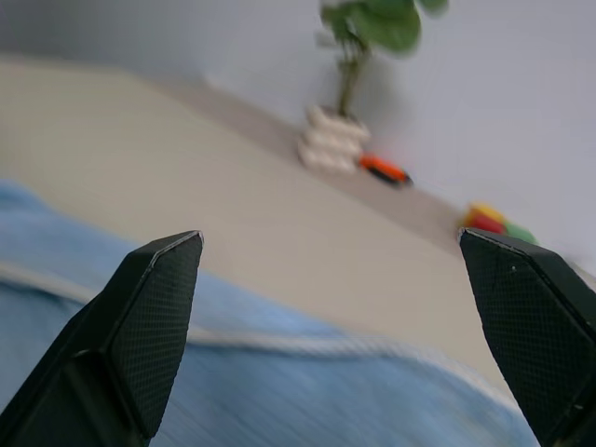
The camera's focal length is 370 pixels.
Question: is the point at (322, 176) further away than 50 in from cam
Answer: Nope.

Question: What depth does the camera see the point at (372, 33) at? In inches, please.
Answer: 17.8 in.

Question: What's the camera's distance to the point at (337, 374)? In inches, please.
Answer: 8.2 in.

